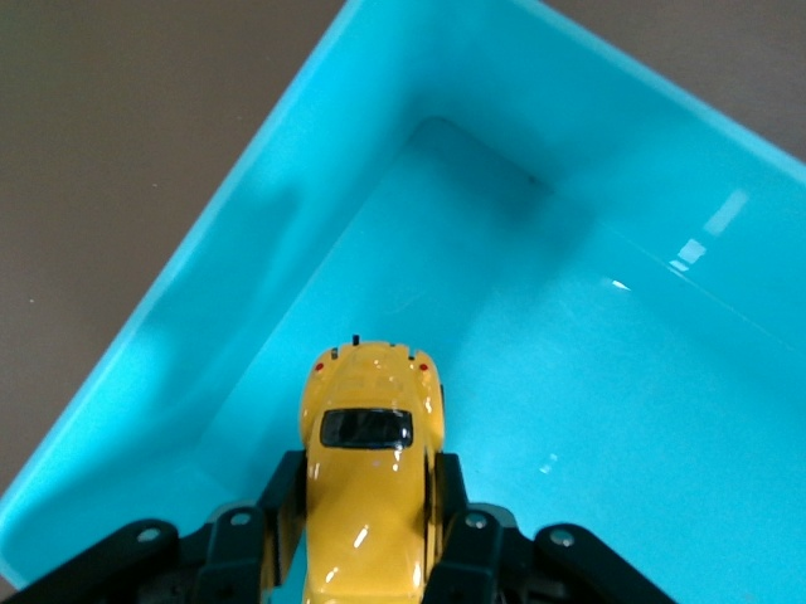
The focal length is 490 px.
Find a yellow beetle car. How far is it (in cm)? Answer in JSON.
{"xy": [373, 420], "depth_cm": 14.2}
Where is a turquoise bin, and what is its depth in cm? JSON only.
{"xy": [471, 188], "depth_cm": 24.0}
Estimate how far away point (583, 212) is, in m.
0.23
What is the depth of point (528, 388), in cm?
23.3
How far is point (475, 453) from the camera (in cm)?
23.4
